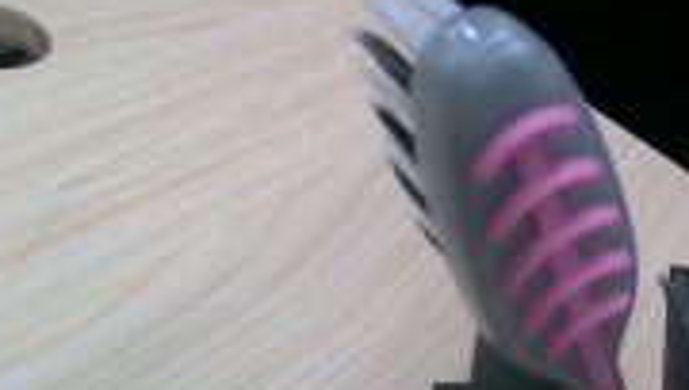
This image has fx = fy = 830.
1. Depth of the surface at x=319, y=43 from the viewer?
46.3 centimetres, roughly.
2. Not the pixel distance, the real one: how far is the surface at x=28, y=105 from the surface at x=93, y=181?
Straight line: 4.9 centimetres.
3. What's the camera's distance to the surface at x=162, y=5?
That's 45.0 centimetres.
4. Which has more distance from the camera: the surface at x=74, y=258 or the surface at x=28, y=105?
The surface at x=28, y=105 is more distant.
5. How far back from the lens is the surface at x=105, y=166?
It's about 35.0 centimetres away.
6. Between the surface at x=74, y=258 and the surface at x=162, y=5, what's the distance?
Best guess: 17.9 centimetres.
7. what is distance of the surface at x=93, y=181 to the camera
34.3 centimetres.
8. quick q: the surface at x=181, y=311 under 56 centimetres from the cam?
yes
